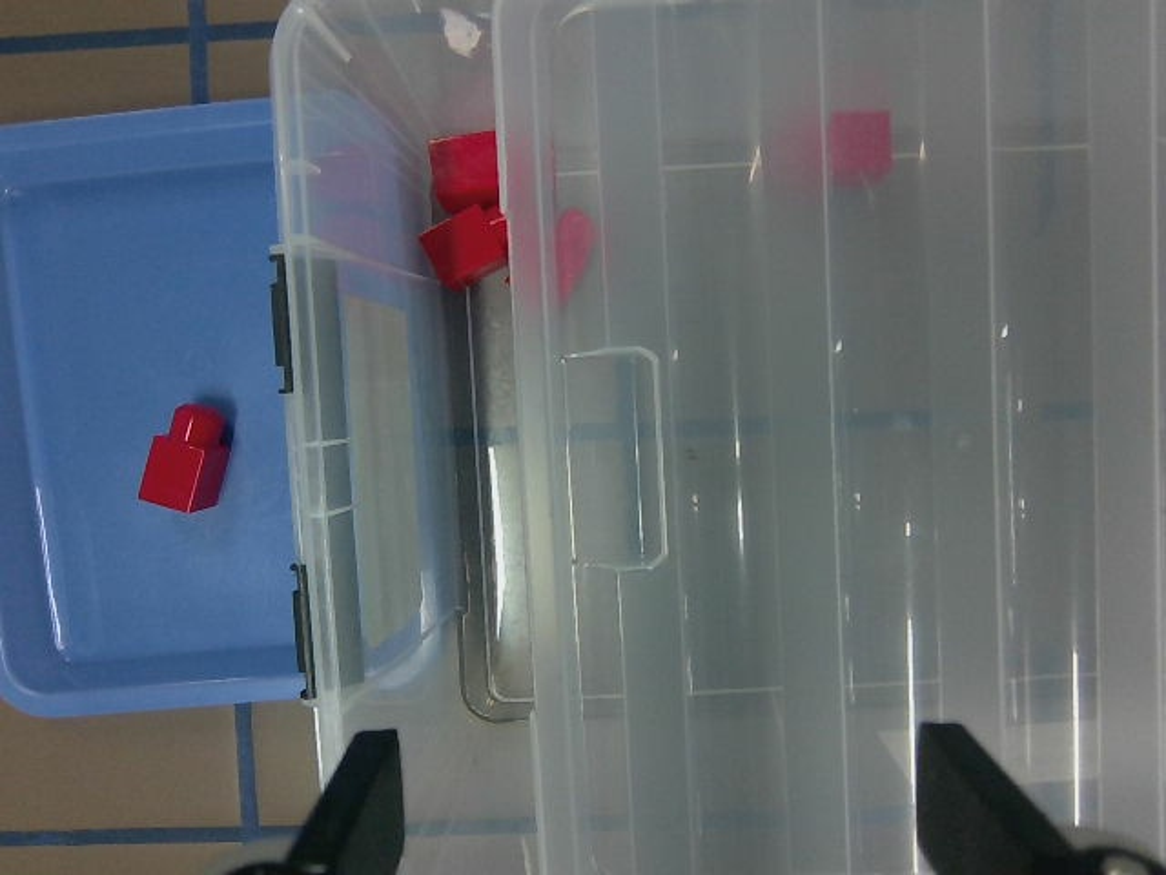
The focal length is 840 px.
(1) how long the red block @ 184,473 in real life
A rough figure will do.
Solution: 60 mm
